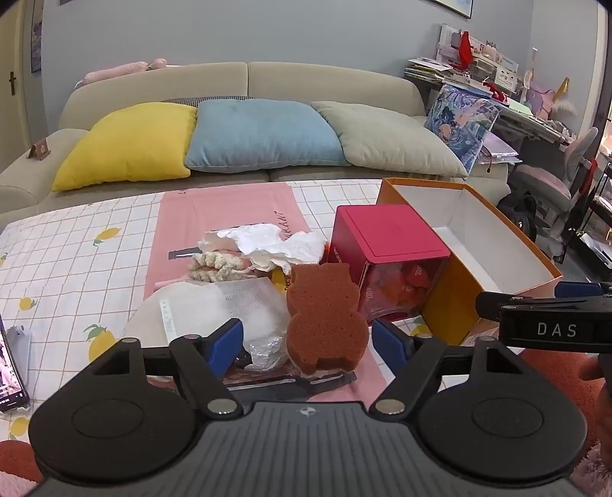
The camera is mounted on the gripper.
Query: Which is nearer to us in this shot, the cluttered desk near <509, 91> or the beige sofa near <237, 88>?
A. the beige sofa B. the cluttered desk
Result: A
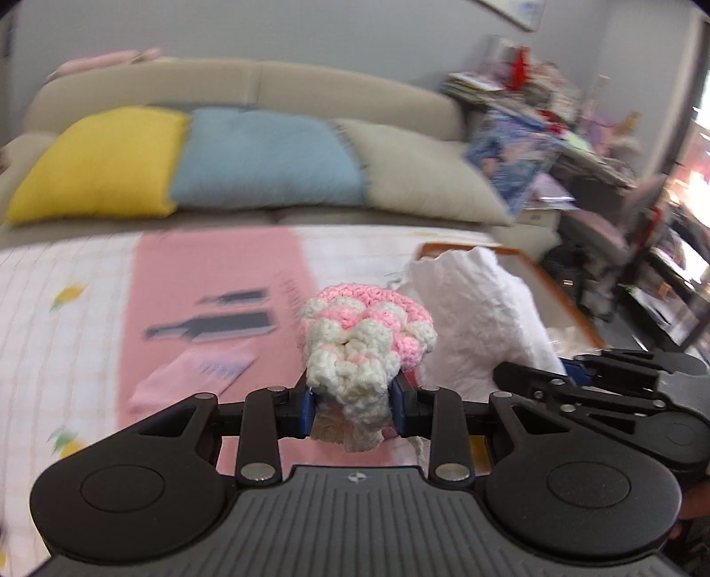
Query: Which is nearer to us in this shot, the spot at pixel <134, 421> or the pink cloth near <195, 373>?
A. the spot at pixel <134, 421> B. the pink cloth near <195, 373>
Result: A
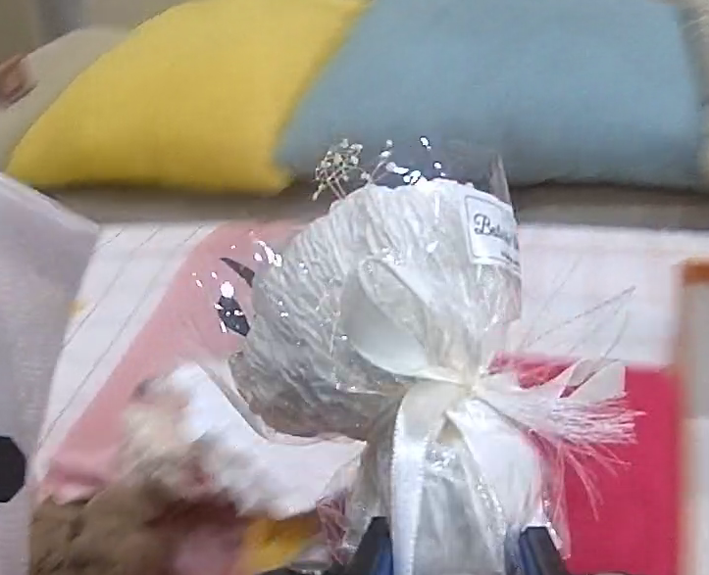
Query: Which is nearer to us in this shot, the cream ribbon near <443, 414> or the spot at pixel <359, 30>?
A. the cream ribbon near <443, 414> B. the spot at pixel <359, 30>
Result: A
